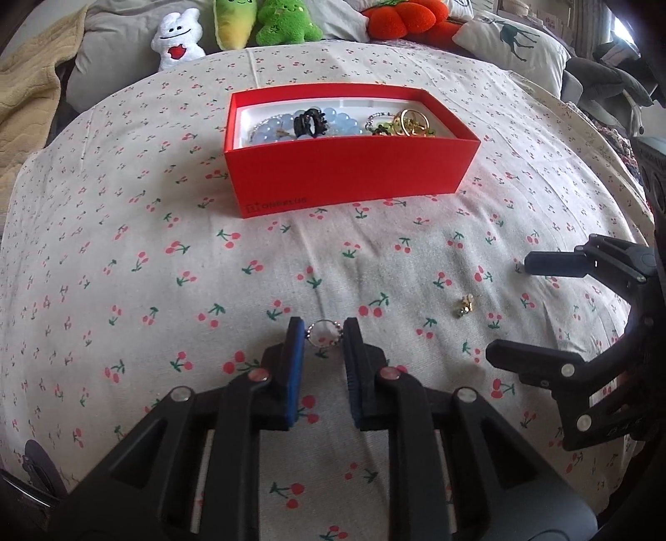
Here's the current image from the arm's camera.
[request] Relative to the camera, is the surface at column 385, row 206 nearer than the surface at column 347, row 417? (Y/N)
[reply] N.
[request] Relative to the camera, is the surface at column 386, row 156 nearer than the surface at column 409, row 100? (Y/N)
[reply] Y.
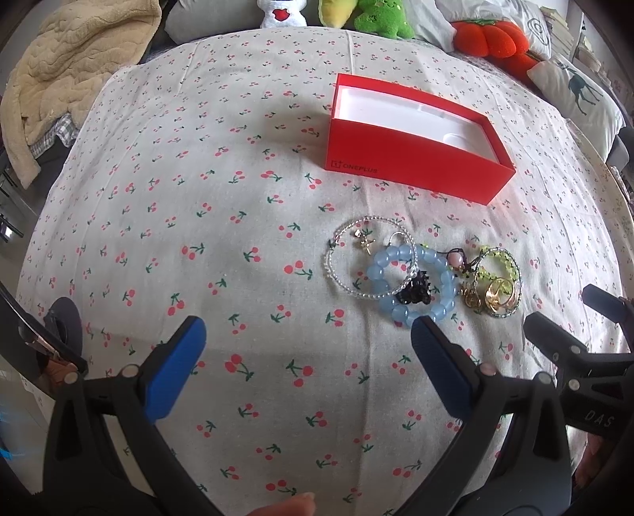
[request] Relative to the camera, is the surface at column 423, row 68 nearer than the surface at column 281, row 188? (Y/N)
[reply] N.
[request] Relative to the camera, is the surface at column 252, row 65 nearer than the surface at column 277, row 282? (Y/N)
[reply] N.
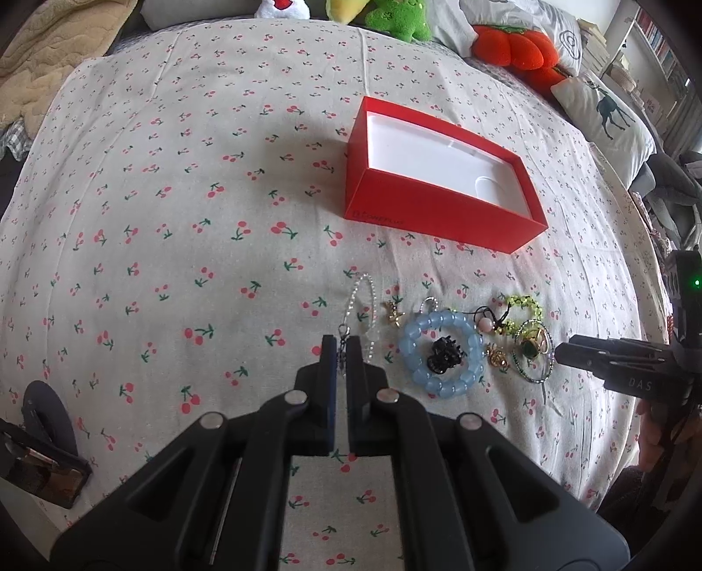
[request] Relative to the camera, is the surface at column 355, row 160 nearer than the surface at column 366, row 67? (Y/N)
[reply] Y.
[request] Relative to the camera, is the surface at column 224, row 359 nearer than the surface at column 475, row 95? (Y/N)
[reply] Y.
